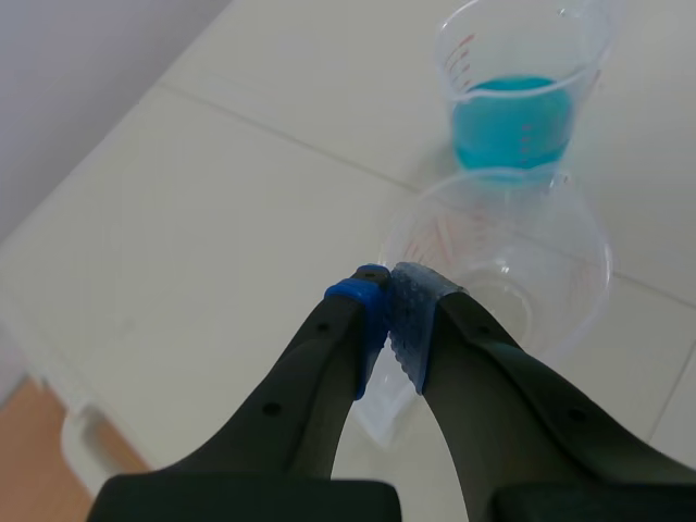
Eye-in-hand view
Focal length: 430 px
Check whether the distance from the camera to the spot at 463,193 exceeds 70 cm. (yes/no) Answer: No
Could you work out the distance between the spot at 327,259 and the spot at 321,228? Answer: 2.7 cm
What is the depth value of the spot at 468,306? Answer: 9.3 cm
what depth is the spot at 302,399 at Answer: 6.6 cm
